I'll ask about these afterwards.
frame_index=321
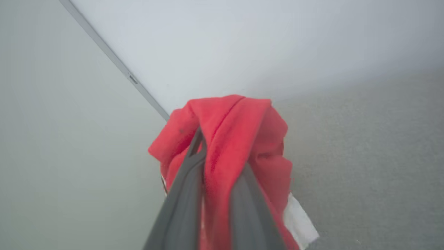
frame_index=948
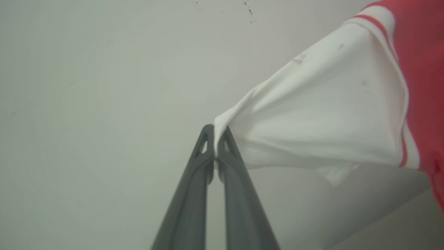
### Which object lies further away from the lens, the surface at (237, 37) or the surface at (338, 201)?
surface at (338, 201)

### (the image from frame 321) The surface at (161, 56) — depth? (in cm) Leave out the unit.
54.2

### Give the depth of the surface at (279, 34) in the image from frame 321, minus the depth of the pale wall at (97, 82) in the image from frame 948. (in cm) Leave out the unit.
7.3

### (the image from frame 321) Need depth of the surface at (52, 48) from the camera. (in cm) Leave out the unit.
44.8

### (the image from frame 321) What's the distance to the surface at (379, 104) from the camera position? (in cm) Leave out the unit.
31.1

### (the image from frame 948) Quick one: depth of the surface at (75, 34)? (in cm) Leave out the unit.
35.8

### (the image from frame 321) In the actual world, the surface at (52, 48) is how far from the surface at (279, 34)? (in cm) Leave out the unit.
59.4

